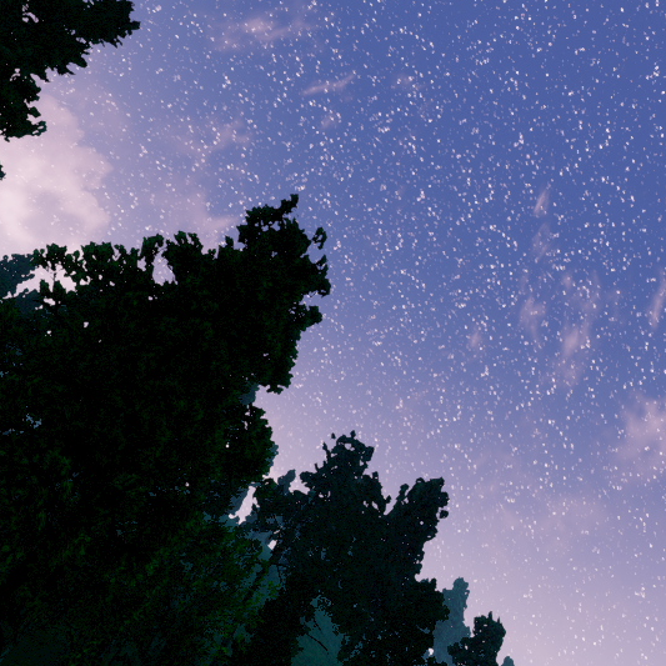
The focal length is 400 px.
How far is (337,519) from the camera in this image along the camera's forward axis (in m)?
77.9

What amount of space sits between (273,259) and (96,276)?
26.0 ft

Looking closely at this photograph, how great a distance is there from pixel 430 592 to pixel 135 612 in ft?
200

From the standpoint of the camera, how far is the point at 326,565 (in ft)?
230

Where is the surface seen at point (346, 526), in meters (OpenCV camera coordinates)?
(2.31, 34.86, 72.79)

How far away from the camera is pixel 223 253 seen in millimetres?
14800

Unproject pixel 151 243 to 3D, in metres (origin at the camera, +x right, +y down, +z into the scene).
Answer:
(-6.21, -3.07, 13.61)

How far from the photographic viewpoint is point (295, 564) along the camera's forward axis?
7678 centimetres

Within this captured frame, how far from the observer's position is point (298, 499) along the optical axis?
78.7 m

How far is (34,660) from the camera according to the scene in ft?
159

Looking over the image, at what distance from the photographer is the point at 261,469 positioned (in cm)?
1991

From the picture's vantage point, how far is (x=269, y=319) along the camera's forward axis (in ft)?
51.3

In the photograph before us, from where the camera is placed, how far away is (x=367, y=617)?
71.6m

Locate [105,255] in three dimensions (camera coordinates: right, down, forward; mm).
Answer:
(-6131, -2085, 10727)
